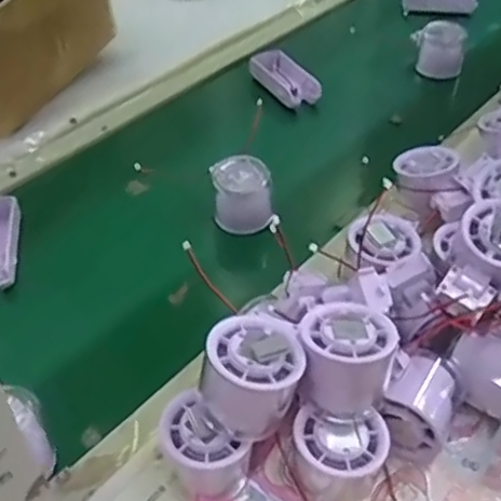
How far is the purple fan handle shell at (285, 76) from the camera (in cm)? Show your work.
Edges: (254, 55), (315, 104)
Actual size ≈ 9.9 cm
Apparent size = sqrt((315 - 254)^2 + (104 - 55)^2) = 78 px
Focal length ≈ 660 px
Distance from the camera = focal length * actual size / apparent size = 660 * 9.9 / 78 = 83.8 cm
